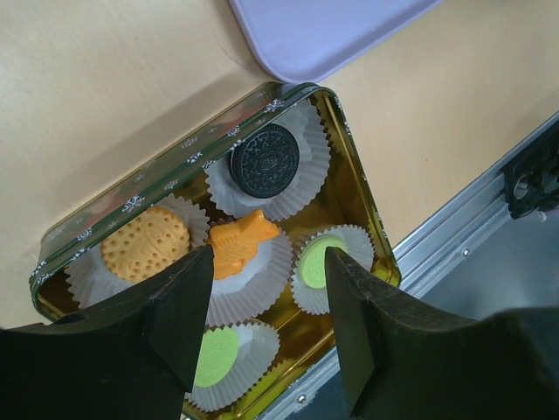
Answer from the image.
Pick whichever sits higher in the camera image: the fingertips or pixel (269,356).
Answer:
The fingertips are higher in the camera image.
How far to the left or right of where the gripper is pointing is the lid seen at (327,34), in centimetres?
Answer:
3 centimetres to the right to line up with the lid seen at (327,34).
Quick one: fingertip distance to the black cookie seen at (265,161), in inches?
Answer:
Something like 3 inches.
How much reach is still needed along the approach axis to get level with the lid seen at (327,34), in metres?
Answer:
Approximately 0.14 metres.
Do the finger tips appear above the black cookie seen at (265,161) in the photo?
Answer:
No.
